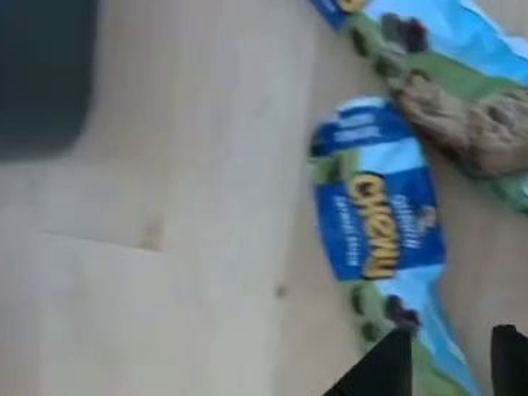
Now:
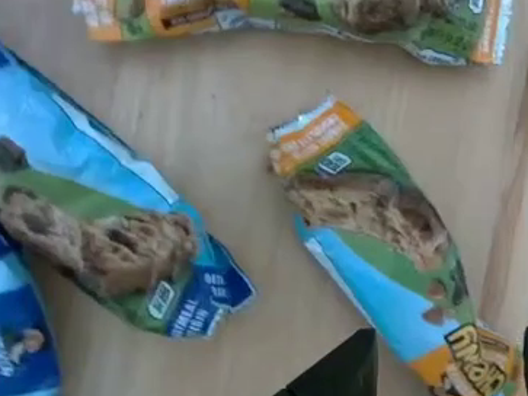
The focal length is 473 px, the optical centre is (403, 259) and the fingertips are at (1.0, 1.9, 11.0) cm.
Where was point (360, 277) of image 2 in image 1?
out of view
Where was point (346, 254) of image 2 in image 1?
out of view
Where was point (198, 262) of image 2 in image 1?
out of view
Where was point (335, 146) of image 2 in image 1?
out of view
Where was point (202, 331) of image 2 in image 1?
out of view
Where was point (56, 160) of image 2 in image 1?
[447, 40]
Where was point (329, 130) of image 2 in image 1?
out of view
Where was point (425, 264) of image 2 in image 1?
out of view
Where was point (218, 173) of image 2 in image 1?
out of view
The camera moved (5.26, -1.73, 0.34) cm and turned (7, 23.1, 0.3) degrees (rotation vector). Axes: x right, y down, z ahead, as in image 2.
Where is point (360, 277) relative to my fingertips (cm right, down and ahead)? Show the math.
In image 1: out of view, so can't triangulate
Estimated depth ≈ 15.7 cm
Right of the camera = (x - centre x) * depth / focal length = (360 - 403) * 15.7 / 473 = -1.4 cm
Down from the camera = (y - centre y) * depth / focal length = (277 - 259) * 15.7 / 473 = 0.6 cm
From the fingertips = (right, down, depth) - fingertips = (-1.4, 0.6, 15.7) - (1.0, 1.9, 11.0) = (-2.4, -1.3, 4.7) cm
Would the fingertips close on that exact spot? no
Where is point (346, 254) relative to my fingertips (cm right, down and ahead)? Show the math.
In image 1: out of view, so can't triangulate
Estimated depth ≈ 15.6 cm
Right of the camera = (x - centre x) * depth / focal length = (346 - 403) * 15.6 / 473 = -1.9 cm
Down from the camera = (y - centre y) * depth / focal length = (254 - 259) * 15.6 / 473 = -0.2 cm
From the fingertips = (right, down, depth) - fingertips = (-1.9, -0.2, 15.6) - (1.0, 1.9, 11.0) = (-2.9, -2.1, 4.6) cm
Would the fingertips close on that exact spot? no
